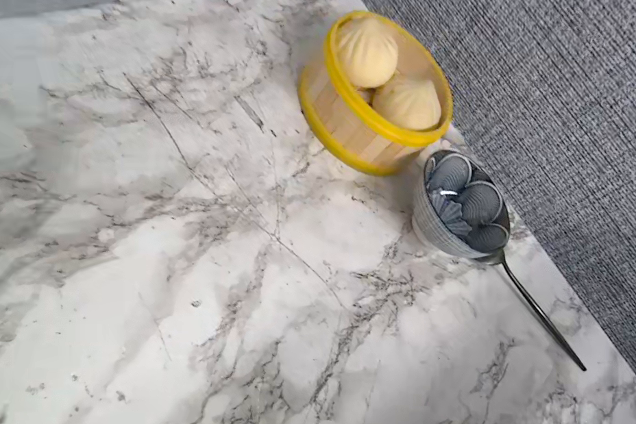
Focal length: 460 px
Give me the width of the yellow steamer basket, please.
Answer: 139 mm
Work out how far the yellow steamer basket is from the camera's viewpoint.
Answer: 470 mm
